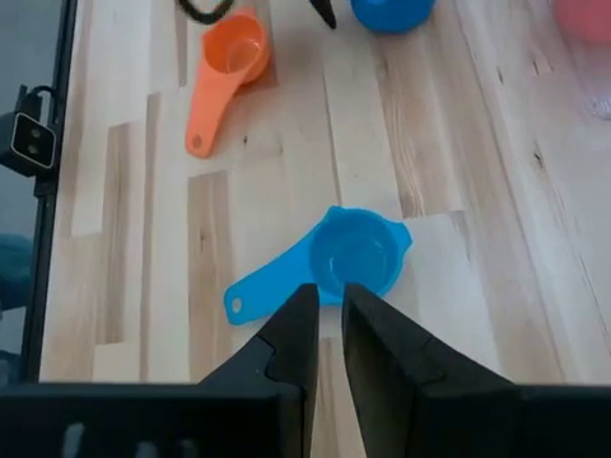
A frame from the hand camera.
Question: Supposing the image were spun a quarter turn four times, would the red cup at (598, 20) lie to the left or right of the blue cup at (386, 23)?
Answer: Right.

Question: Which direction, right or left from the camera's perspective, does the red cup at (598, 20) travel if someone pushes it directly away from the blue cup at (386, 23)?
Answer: Right.

